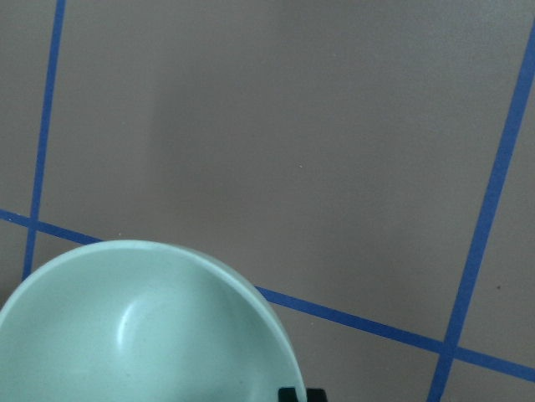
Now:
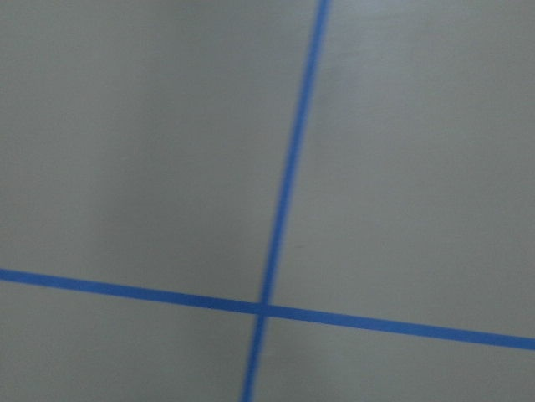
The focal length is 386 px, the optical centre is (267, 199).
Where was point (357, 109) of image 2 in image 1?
out of view
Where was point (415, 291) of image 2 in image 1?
out of view
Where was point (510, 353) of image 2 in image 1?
out of view
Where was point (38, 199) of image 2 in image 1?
[266, 194]
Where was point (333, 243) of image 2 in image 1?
out of view
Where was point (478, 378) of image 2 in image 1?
out of view
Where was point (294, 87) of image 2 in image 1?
out of view
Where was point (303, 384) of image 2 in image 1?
out of view
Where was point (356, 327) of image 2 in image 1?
out of view
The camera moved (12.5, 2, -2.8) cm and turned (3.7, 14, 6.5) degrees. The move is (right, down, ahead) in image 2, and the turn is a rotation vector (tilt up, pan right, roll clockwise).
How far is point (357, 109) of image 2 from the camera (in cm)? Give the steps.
In image 1: out of view, so can't triangulate
Estimated depth ≈ 33.9 cm
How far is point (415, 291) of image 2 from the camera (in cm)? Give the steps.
In image 1: out of view, so can't triangulate
Estimated depth ≈ 34.2 cm
